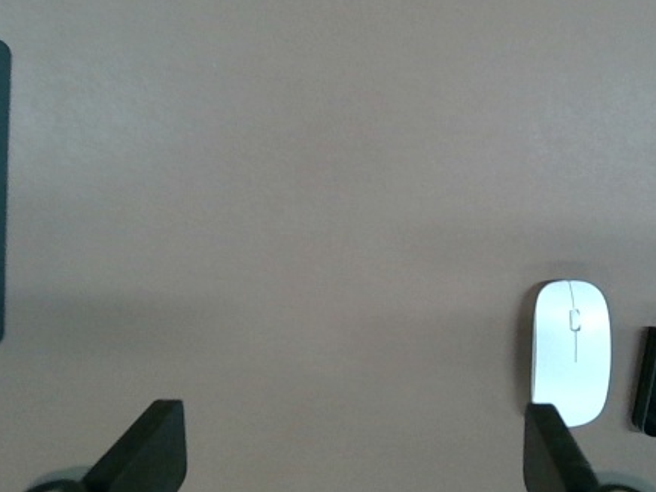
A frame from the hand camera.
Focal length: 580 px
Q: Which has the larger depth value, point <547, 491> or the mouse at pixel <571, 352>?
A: the mouse at pixel <571, 352>
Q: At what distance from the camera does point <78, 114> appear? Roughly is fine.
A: 16 in
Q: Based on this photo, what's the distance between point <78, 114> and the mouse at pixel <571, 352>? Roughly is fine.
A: 15 in
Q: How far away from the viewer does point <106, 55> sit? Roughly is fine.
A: 16 in
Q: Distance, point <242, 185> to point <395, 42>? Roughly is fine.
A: 6 in
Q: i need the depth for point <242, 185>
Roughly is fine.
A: 16 in
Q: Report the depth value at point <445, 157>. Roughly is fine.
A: 16 in
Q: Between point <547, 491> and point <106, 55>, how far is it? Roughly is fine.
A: 15 in
